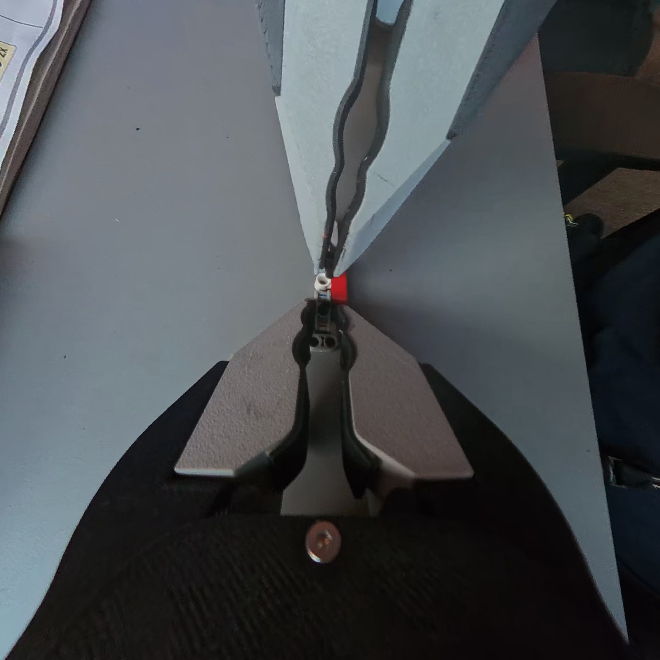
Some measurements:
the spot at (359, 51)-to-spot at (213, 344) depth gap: 47 mm
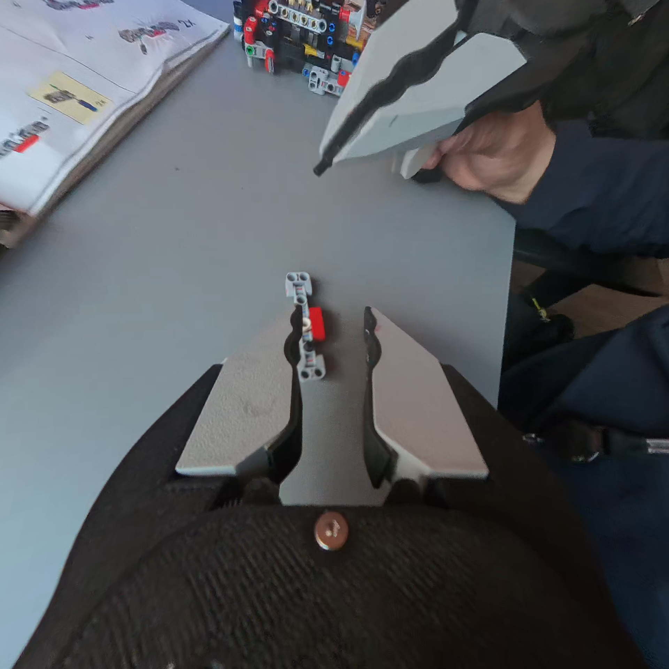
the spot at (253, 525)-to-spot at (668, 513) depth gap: 102 mm
